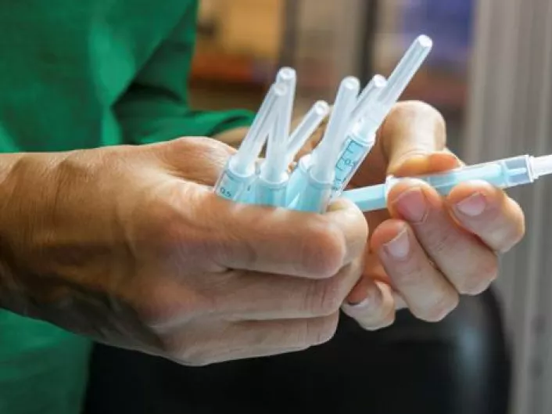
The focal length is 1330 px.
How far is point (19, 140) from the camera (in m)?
0.597
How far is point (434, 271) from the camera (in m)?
0.522
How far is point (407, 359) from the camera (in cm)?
67.3
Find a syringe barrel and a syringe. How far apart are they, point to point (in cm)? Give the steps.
Syringe barrel: at (449, 180), depth ~ 49.8 cm
Syringe: at (506, 171), depth ~ 48.9 cm
Difference across the image ~ 2.0 cm
Depth difference = 49.8 - 48.9 = 0.9 cm
Distance = sqrt(difference across the image**2 + depth difference**2) = sqrt(2.0**2 + 0.9**2) = 2.2 cm
